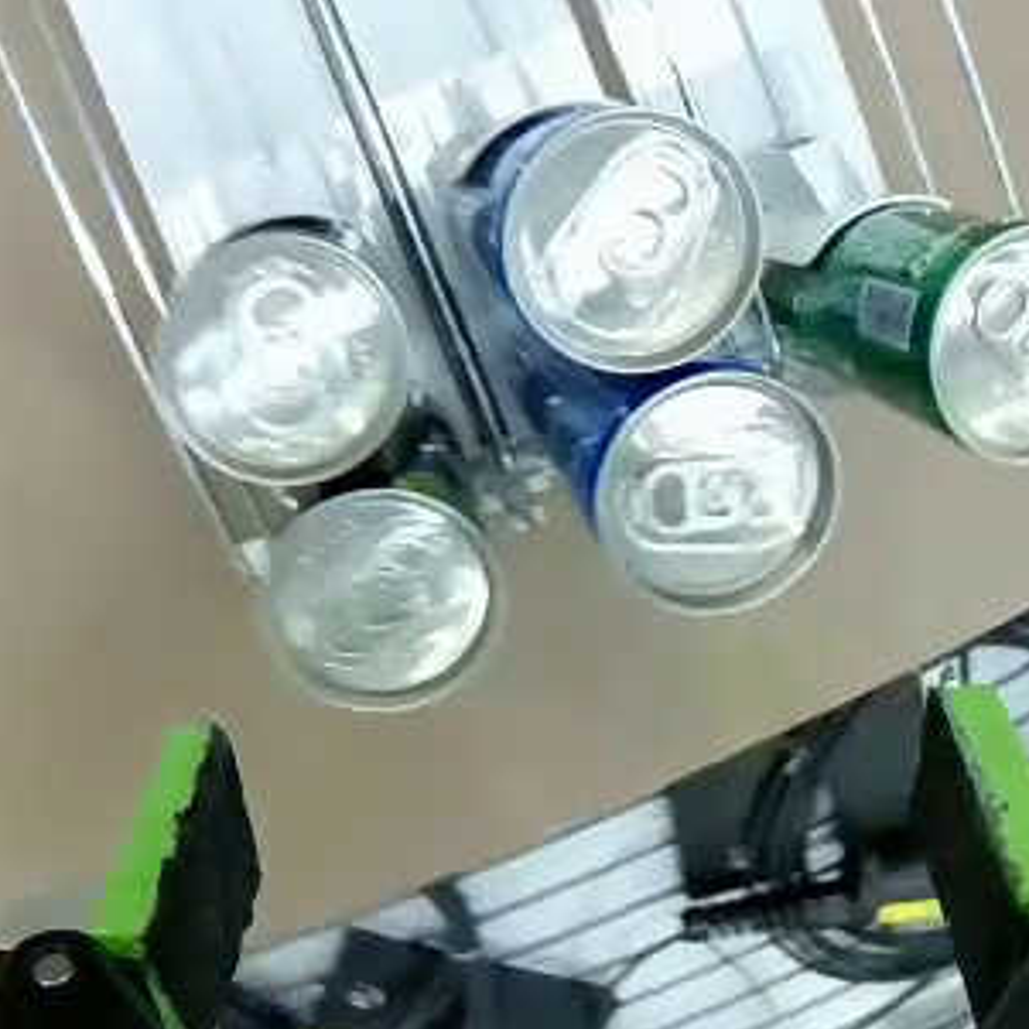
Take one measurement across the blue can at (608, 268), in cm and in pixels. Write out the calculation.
Real size ~ 5.1 cm
Opposite edges: (608, 107), (608, 370)
Size in pixels = 370 - 107 = 263 px
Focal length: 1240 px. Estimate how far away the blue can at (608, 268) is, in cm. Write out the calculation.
Distance from the camera = focal length * real size / size in pixels = 1240 * 5.1 / 263 = 24.0 cm
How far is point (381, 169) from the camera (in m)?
0.358
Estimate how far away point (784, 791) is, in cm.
57.6
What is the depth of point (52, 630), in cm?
38.3
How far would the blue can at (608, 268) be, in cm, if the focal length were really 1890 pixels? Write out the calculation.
Distance from the camera = focal length * real size / size in pixels = 1890 * 5.1 / 263 = 36.7 cm
